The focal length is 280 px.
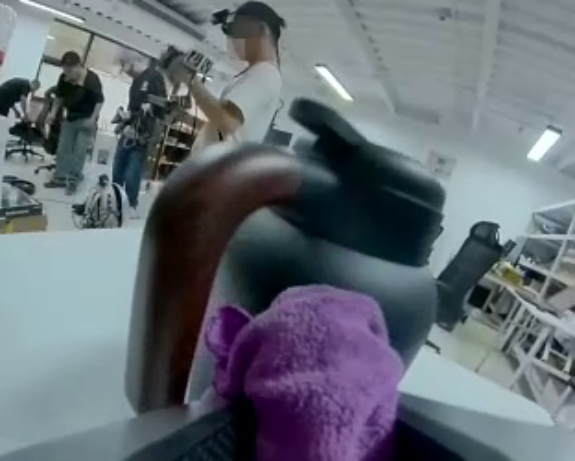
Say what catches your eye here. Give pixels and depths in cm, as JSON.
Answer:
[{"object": "purple cloth", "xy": [306, 428], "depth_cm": 6.8}]

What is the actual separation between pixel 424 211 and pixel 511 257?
3714 mm

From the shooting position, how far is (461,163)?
4.14 metres

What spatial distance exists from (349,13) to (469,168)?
3.03m

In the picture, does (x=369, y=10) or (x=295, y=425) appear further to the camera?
(x=369, y=10)

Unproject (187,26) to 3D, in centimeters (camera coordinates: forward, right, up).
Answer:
(379.6, -156.7, 319.9)

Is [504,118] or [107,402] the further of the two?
[504,118]

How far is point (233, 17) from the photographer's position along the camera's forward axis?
939 millimetres

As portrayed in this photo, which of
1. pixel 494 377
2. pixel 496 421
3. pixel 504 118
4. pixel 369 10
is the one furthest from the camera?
pixel 504 118

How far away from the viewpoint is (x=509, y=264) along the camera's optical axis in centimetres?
268.2

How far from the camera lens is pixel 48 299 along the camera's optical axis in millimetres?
243

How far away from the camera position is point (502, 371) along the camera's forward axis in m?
1.94

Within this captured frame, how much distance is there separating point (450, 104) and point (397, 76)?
1003mm

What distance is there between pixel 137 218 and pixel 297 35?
334.5 centimetres

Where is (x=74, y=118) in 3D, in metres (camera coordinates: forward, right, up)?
(2.555, -2.287, 1.244)

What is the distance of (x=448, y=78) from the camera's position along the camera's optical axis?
3240 mm

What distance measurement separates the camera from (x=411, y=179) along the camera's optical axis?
0.381 feet

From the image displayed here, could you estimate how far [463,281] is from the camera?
1.69 metres
